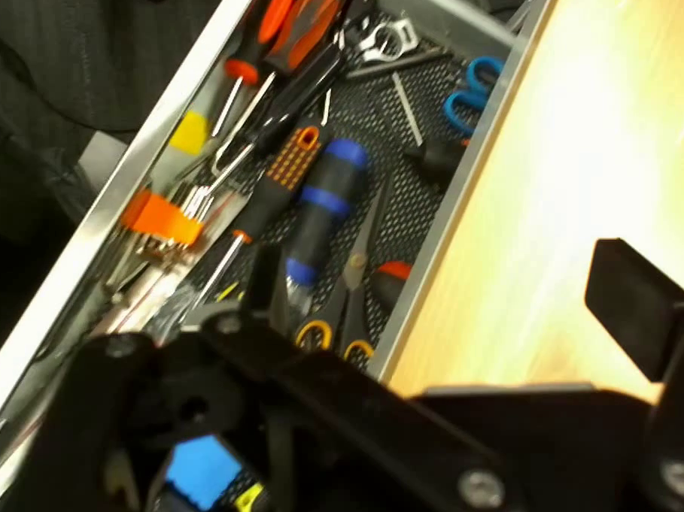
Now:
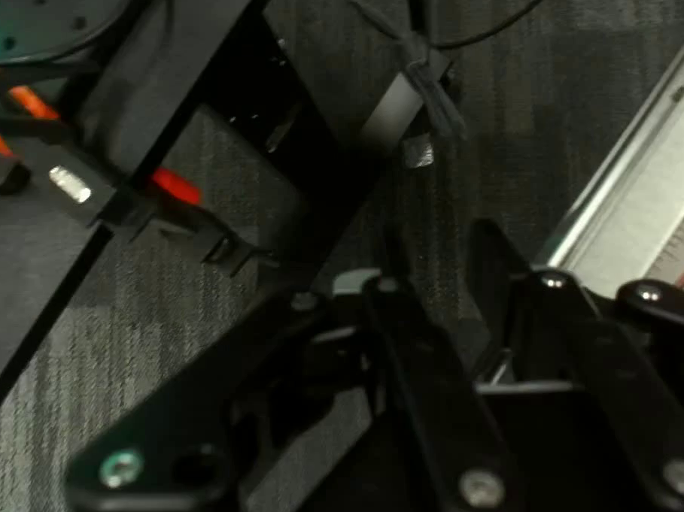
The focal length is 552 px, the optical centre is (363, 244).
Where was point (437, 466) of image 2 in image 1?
on the gripper
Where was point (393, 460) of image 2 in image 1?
on the gripper
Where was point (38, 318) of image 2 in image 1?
out of view
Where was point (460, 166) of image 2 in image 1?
hidden
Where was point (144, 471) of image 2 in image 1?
on the gripper
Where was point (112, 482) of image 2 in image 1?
on the gripper
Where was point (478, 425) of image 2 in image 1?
on the gripper
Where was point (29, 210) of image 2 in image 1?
out of view
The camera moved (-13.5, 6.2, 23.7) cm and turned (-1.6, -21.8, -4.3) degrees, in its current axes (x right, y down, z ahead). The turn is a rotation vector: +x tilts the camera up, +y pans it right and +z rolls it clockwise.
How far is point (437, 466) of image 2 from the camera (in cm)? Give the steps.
Match in image 1: it moves with the camera, so can't triangulate
Depth ≈ 6.8 cm
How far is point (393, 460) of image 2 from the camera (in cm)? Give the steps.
Match in image 1: it moves with the camera, so can't triangulate
Depth ≈ 7.7 cm
